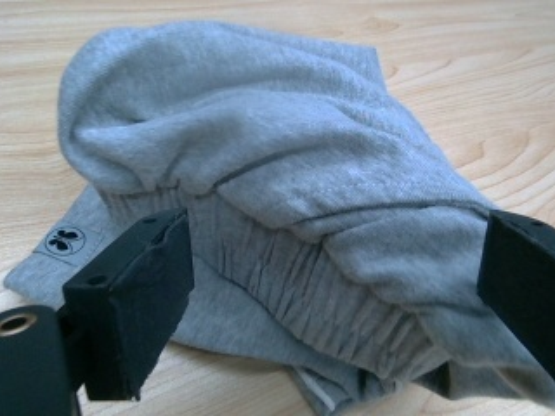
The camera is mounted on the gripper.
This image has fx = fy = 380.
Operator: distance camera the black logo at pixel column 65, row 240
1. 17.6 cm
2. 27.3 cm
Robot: 1
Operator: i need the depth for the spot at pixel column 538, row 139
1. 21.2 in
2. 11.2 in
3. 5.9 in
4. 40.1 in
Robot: 2
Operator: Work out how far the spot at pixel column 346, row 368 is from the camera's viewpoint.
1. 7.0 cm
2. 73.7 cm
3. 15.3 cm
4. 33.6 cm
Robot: 3
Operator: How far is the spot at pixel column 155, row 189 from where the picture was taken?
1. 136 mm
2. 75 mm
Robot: 1
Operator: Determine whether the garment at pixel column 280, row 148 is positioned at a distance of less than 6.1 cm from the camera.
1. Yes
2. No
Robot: 2
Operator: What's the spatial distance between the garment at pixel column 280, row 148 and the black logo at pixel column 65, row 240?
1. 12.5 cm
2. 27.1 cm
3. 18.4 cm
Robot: 1
